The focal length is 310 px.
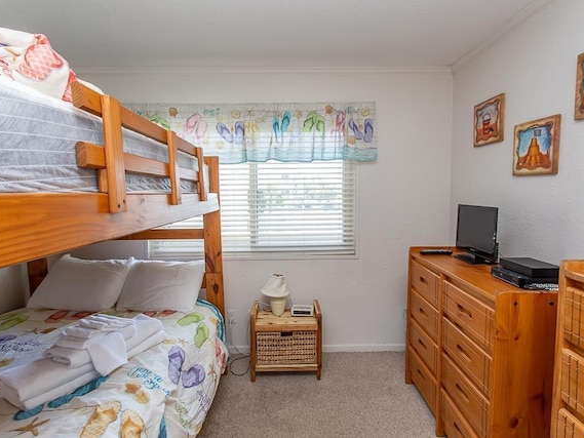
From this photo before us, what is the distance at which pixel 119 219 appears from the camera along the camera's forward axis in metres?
0.96

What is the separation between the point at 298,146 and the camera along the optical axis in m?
2.54

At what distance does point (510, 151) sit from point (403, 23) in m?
1.03

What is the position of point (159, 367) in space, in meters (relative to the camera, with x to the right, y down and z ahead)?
(-0.62, 0.69, 1.45)

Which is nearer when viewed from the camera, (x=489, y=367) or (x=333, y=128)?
(x=489, y=367)

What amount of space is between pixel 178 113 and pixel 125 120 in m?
1.63

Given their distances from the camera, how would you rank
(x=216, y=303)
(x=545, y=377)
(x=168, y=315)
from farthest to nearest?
1. (x=216, y=303)
2. (x=168, y=315)
3. (x=545, y=377)

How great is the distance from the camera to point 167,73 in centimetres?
254

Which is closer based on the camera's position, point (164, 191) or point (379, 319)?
point (164, 191)

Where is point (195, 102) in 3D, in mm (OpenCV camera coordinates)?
(-797, -968, 2565)

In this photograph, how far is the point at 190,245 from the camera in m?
2.67

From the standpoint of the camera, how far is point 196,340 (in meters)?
1.83

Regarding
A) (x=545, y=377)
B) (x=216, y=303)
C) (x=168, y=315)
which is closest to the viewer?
(x=545, y=377)

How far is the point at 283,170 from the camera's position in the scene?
2.61 metres

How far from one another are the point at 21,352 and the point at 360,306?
2.27m

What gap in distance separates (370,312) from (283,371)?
35.2 inches

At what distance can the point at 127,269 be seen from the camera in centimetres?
238

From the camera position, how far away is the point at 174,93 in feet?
8.41

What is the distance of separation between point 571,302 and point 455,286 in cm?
66

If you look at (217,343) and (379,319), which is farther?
(379,319)

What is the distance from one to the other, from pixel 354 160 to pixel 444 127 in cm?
83

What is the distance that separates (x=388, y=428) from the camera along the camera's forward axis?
1.83 meters

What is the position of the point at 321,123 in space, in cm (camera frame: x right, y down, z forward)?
(24, -78, 252)
